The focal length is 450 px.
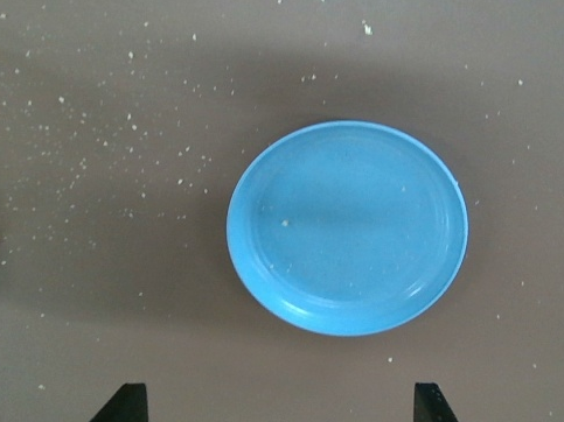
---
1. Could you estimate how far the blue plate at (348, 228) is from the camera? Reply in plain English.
Approximately 387 mm.
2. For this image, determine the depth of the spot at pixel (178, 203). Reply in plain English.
About 400 mm from the camera.
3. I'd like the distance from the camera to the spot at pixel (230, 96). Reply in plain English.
Somewhere near 358 mm.
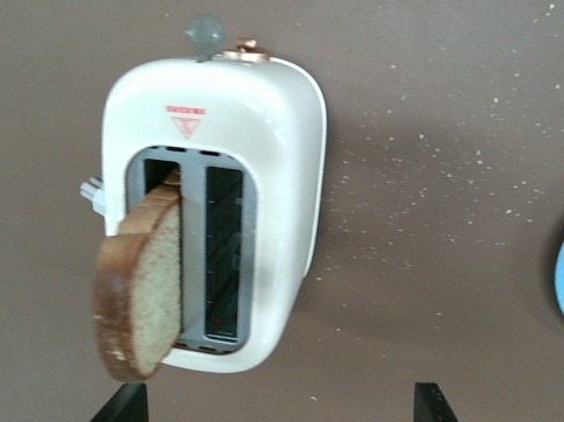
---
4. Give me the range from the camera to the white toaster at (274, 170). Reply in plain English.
Its depth is about 277 mm.
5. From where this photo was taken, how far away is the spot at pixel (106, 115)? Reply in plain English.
It's roughly 288 mm from the lens.
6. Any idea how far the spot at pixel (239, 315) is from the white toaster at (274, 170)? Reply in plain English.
Roughly 109 mm.
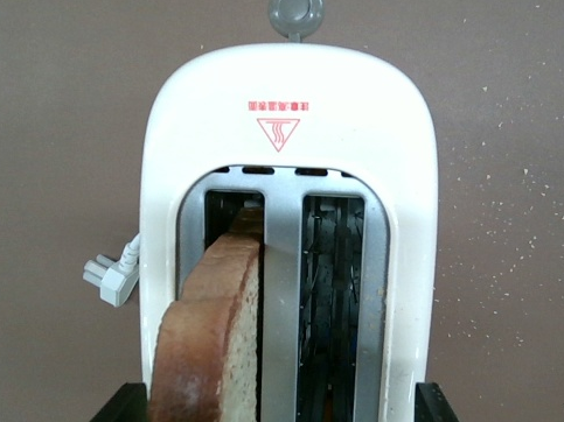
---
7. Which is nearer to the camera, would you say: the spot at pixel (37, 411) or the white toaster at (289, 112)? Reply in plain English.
That's the white toaster at (289, 112).
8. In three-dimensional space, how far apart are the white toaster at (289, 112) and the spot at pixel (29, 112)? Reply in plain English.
~278 mm
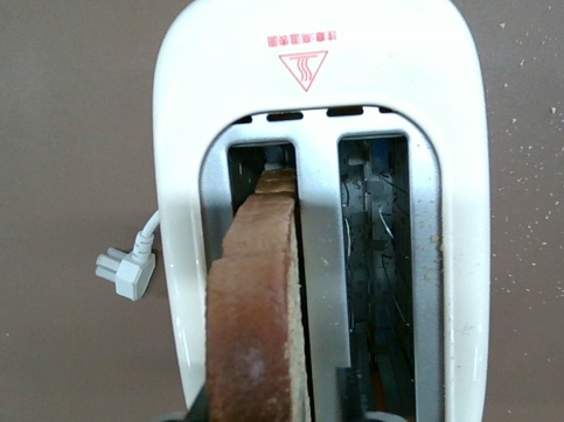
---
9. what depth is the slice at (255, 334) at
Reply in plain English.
Roughly 103 mm from the viewpoint.
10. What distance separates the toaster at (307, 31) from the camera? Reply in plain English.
The camera is 156 mm from the toaster at (307, 31).
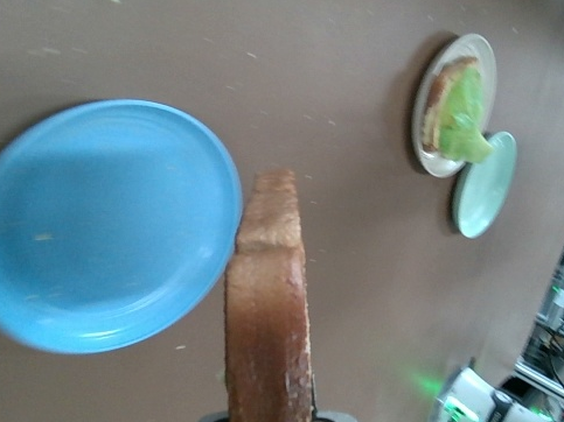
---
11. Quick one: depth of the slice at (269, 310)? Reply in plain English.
103 mm.
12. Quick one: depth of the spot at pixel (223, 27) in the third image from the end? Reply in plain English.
Roughly 339 mm.
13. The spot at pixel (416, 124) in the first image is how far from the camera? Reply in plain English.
Estimated at 351 mm.
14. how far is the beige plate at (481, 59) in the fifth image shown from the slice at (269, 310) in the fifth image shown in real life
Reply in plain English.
Approximately 653 mm.
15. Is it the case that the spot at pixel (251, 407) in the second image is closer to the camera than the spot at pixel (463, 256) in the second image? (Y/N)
N.
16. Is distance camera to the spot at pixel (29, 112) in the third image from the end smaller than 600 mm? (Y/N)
Y.
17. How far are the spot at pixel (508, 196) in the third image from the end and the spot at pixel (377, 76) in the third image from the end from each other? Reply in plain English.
~200 mm
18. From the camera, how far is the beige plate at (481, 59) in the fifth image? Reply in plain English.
Around 636 mm.
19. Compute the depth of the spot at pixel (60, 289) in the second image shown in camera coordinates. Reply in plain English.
About 542 mm.
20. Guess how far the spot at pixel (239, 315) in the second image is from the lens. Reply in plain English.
It's 319 mm away.
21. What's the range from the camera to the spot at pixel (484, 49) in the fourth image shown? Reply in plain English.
Depth: 299 mm.
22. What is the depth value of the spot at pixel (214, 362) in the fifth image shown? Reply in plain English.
494 mm from the camera.
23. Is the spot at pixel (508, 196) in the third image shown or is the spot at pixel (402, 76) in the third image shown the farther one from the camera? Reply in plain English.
Probably the spot at pixel (508, 196) in the third image shown.
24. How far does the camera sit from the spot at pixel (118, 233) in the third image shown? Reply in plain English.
Its depth is about 369 mm.
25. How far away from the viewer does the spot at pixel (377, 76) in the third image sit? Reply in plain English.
177 mm or so.
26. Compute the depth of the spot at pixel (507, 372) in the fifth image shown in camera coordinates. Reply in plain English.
Around 1637 mm.
